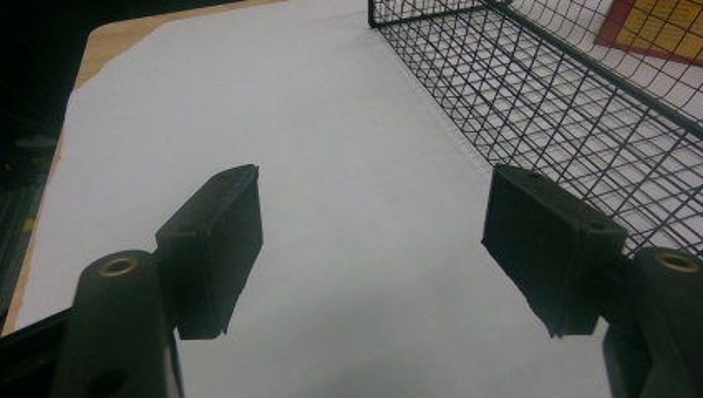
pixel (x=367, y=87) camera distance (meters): 0.266
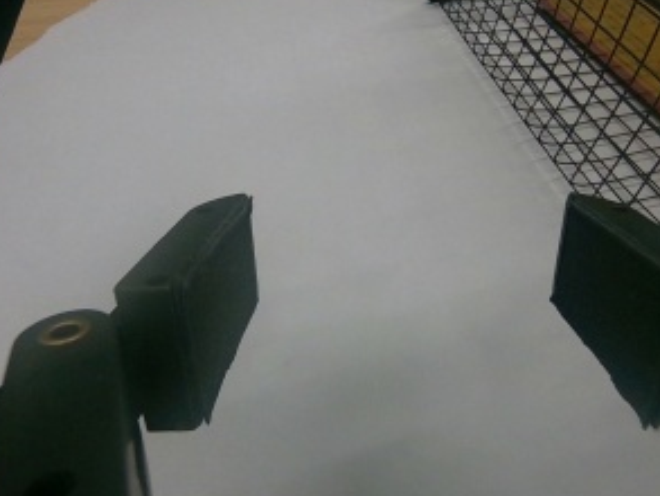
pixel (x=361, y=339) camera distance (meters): 0.155
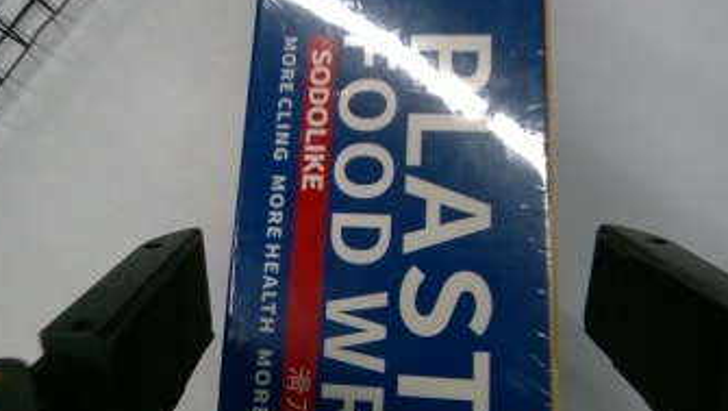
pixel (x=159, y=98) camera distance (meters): 0.144
